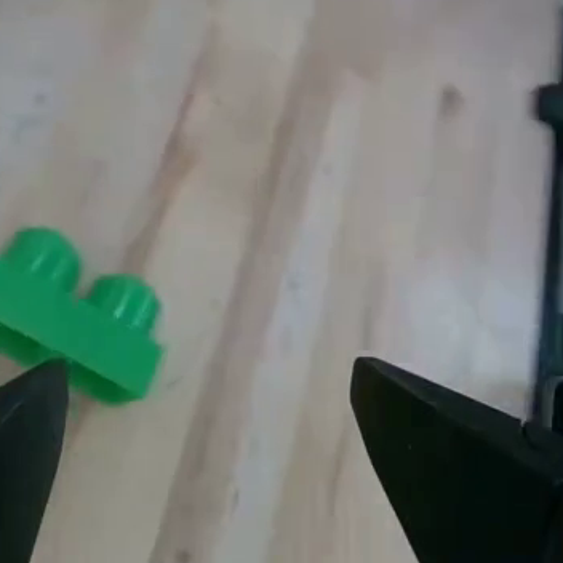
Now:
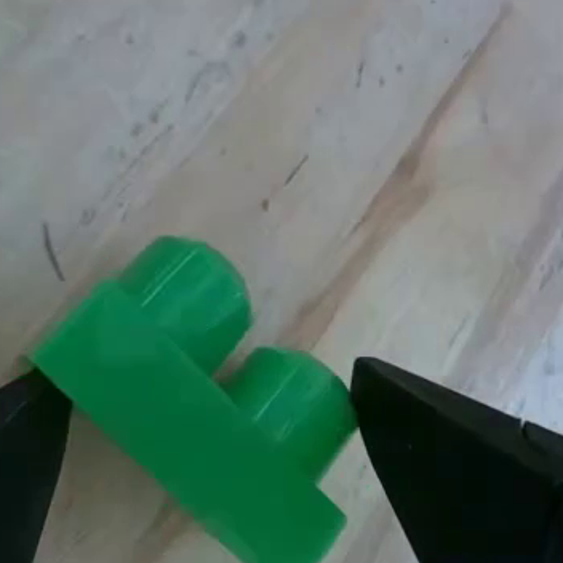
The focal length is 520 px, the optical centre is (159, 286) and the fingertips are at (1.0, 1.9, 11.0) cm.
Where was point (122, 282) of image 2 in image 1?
[5, 256]
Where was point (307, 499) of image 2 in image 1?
[145, 346]
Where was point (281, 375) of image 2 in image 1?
[124, 289]
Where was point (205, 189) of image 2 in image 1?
[42, 195]
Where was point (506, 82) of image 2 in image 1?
[225, 75]
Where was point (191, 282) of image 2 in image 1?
[55, 250]
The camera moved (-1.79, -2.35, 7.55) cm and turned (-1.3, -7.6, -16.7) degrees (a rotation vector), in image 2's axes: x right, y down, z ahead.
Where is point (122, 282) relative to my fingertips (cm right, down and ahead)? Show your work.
In image 1: (5, 256)
Lens distortion: small
Corrected for the turn = (5, 256) rotated by (1.3, 7.6, 16.7) degrees = (93, 213)
Parallax in y = 213 - 282 = -69 px
Pixels from centre = 213 - 286 = -73 px
Depth = (focal length * move down - pixels from centre * move ahead) / parallax = (520 * (-2.35) - (-73) * 7.55) / (-69) = (-1222 - (-551.15)) / (-69) = -670.85 / (-69) = 9.7 cm
Right of the camera = (x - centre x) * depth / focal length = (122 - 159) * 9.7 / 520 = -0.7 cm
Down from the camera = (y - centre y) * depth / focal length = (282 - 286) * 9.7 / 520 = -0.1 cm
From the fingertips = (right, down, depth) - fingertips = (-0.7, -0.1, 9.7) - (1.0, 1.9, 11.0) = (-1.7, -2.0, -1.3) cm
Is that point where the fingertips would close? no
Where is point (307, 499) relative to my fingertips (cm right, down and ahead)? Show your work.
In image 1: (145, 346)
Lens distortion: small
Corrected for the turn = (145, 346) rotated by (1.3, 7.6, 16.7) degrees = (198, 338)
Parallax in y = 338 - 499 = -161 px
Pixels from centre = 338 - 286 = 52 px
Depth = (focal length * move down - pixels from centre * move ahead) / parallax = (520 * (-2.35) - 52 * 7.55) / (-161) = (-1222 - 392.6) / (-161) = -1614.6 / (-161) = 10.0 cm
Right of the camera = (x - centre x) * depth / focal length = (307 - 159) * 10.0 / 520 = 2.8 cm
Down from the camera = (y - centre y) * depth / focal length = (499 - 286) * 10.0 / 520 = 4.1 cm
From the fingertips = (right, down, depth) - fingertips = (2.8, 4.1, 10.0) - (1.0, 1.9, 11.0) = (1.8, 2.2, -1.0) cm
Is that point where the fingertips would close? maybe
